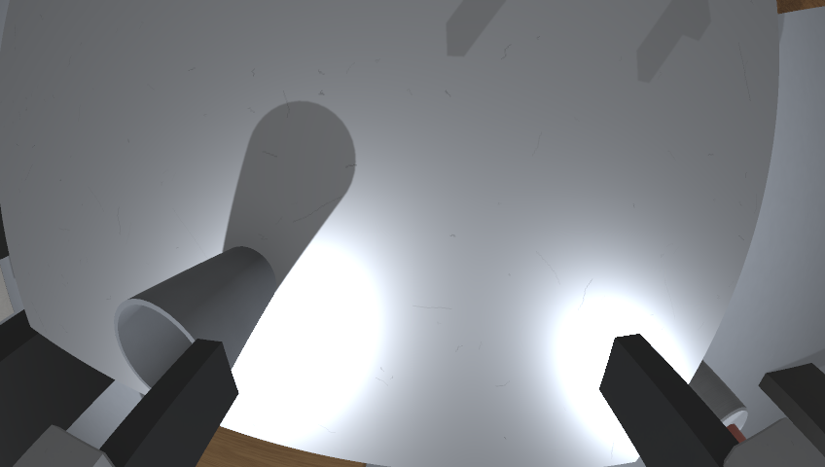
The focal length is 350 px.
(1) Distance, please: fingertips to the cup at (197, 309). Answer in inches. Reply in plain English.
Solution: Straight-line range from the fingertips to the cup at (197, 309): 4 in.
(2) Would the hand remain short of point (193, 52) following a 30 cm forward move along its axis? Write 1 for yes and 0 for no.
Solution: 0
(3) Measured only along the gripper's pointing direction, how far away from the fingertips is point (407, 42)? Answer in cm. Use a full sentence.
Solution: Ignoring sideways offset, point (407, 42) is ahead of the fingertips along the gripper's pointing direction by 13 cm.
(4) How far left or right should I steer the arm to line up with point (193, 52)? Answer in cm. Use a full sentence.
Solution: Measured sideways from the fingers, the position of point (193, 52) is 15 cm to the left.
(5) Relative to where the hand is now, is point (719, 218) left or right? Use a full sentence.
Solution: Relative to the end effector, point (719, 218) falls on the right.
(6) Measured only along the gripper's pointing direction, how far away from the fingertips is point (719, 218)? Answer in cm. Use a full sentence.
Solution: Looking down the gripper's axis, the fingertips are behind point (719, 218) by 13 cm.
